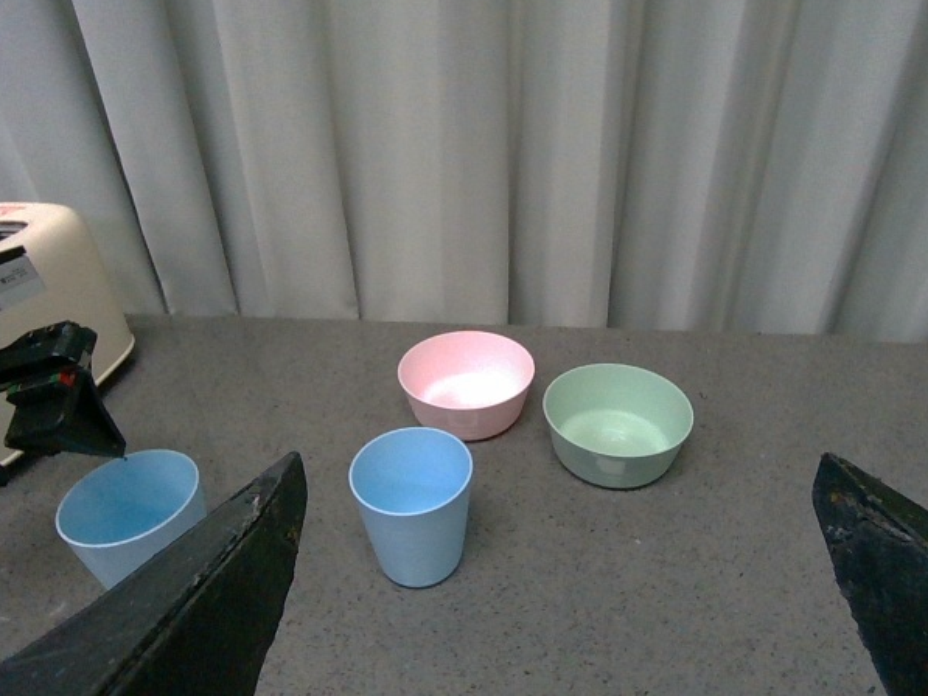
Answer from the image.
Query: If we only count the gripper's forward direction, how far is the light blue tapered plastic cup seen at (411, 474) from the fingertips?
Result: About 24.5 centimetres along the axis.
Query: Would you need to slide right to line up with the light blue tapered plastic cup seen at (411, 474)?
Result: No
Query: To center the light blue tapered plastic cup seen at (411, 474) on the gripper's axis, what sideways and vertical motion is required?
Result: You'd move 6.8 centimetres left and 23.1 centimetres down.
